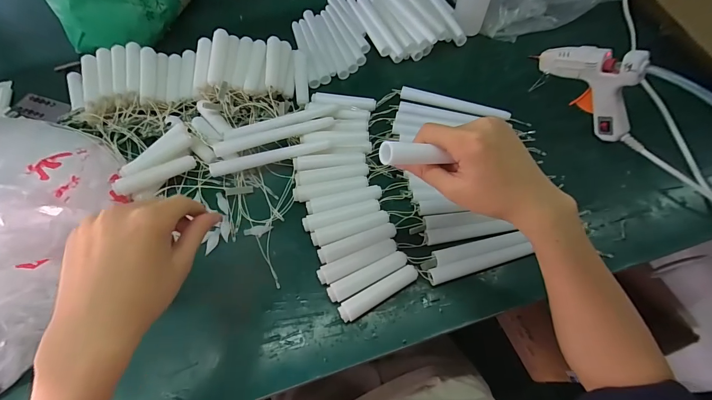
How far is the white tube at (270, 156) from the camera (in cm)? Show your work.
Opposite edges: (209, 171), (330, 142)
Actual size ≈ 15.4 cm
Size in pixels = √((330 - 209)² + (171 - 142)²) = 124 px
Focal length ≈ 330 px
Distance = focal length × actual size / size in pixels = 330 × 15.4 / 124 = 41.0 cm
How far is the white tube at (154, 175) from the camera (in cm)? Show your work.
Opposite edges: (113, 190), (196, 162)
Actual size ≈ 10.5 cm
Size in pixels = √((196 - 113)² + (190 - 162)²) = 88 px
Distance = focal length × actual size / size in pixels = 330 × 10.5 / 88 = 39.4 cm
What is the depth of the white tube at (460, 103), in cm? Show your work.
Opposite edges: (400, 92), (510, 118)
Actual size ≈ 15.5 cm
Size in pixels = √((510 - 400)² + (118 - 92)²) = 113 px
Distance = focal length × actual size / size in pixels = 330 × 15.5 / 113 = 45.3 cm
